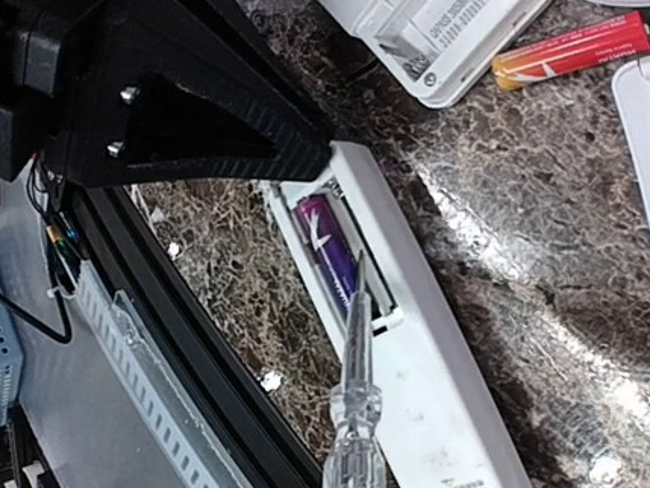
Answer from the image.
Is distance camera to pixel (282, 144) smaller than 6.8 centimeters?
A. Yes
B. No
B. No
Is distance camera to pixel (385, 197) smaller than 8 centimeters?
A. Yes
B. No
B. No
Is distance camera to pixel (308, 344) smaller than 11 centimeters?
A. No
B. Yes
A. No
Is distance camera to pixel (406, 362) smaller than 30 centimeters?
A. Yes
B. No
A. Yes
Is distance camera to pixel (515, 188) smaller than 5.7 centimeters?
A. No
B. Yes
A. No
Is distance camera to pixel (240, 319) smaller than 40 centimeters?
A. Yes
B. No
A. Yes
Compute the depth of pixel (505, 147) in camera coordinates.
A. 31 centimeters
B. 14 centimeters
C. 67 centimeters
B. 14 centimeters
Roughly how far is pixel (515, 188) from pixel (385, 197) in the actual scene?
A. 4 centimeters
B. 8 centimeters
A. 4 centimeters
